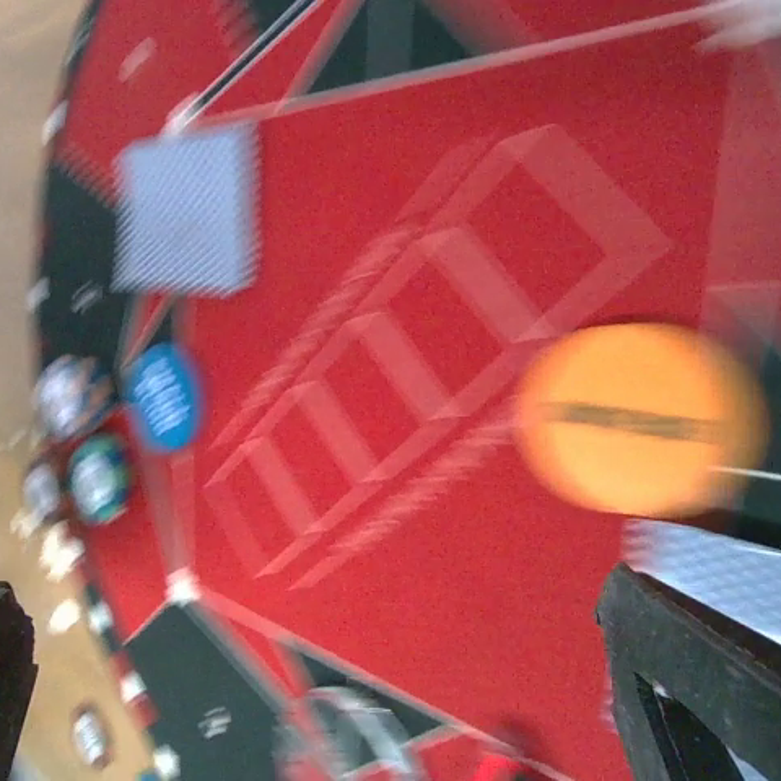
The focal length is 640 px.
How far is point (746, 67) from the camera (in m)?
0.137
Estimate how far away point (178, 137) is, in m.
0.264
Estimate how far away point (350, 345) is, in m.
0.219
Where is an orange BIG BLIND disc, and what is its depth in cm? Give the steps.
Pixel: (638, 414)
Edge pixels: (641, 324), (641, 514)
Apparent size = 514 - 324 = 190 px
Actual size ≈ 4.7 cm
Depth = focal length · actual size / apparent size = 640 · 4.7 / 190 = 15.8 cm
